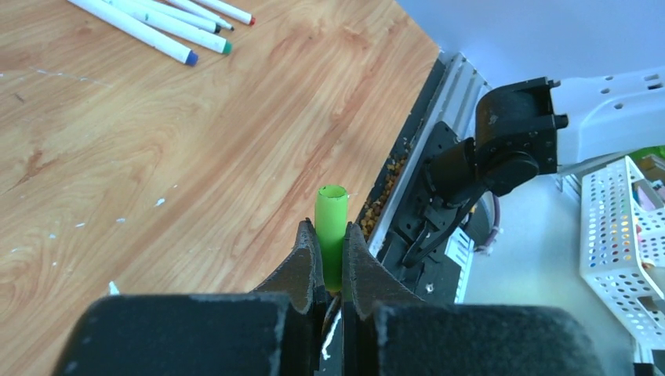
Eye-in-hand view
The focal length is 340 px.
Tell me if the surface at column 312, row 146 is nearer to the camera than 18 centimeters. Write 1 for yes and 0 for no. 0
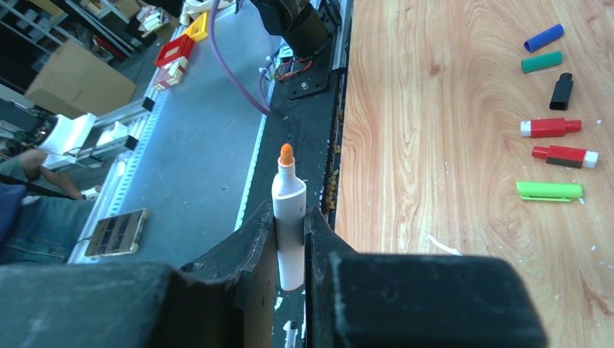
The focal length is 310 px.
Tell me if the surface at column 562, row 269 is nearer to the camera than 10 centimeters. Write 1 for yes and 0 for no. 0
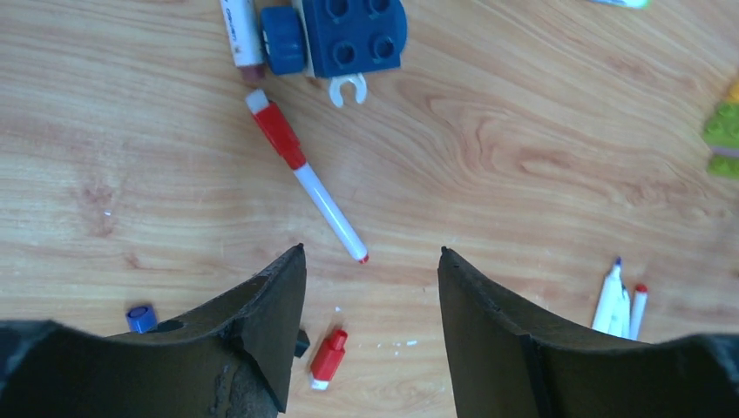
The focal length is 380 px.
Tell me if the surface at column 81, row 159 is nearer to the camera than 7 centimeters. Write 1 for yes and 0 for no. 0
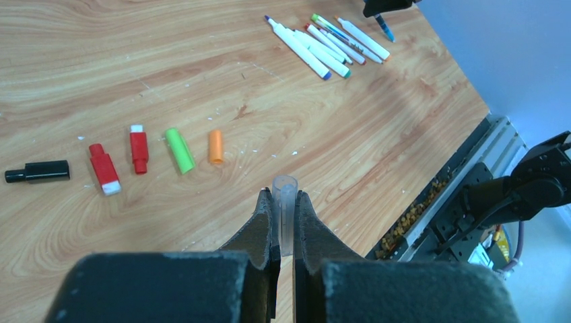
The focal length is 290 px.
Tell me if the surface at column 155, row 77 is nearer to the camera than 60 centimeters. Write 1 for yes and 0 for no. 1
